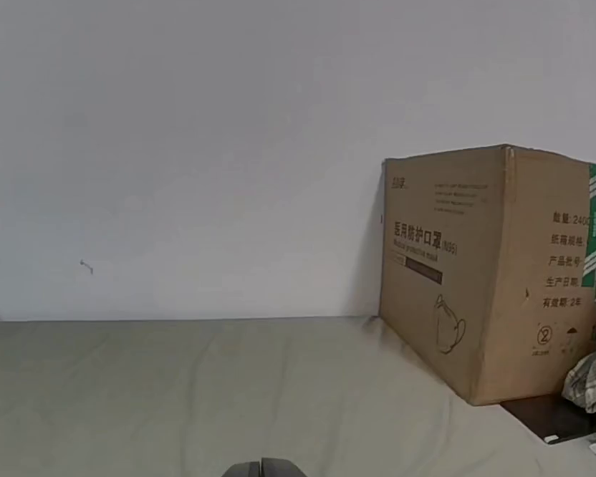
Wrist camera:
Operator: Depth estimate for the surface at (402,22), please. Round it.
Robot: The camera is 119 centimeters from the surface at (402,22).
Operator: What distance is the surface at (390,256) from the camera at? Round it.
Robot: It's roughly 121 centimeters from the lens.
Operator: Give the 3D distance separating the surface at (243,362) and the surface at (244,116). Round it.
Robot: It comes to 70 centimeters.
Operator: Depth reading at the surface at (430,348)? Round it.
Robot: It's 92 centimeters away.
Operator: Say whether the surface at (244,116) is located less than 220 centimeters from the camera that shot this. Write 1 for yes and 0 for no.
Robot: 1
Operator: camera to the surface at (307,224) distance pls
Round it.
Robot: 123 centimeters.
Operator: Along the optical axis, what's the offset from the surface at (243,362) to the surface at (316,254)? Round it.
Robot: 36 centimeters.
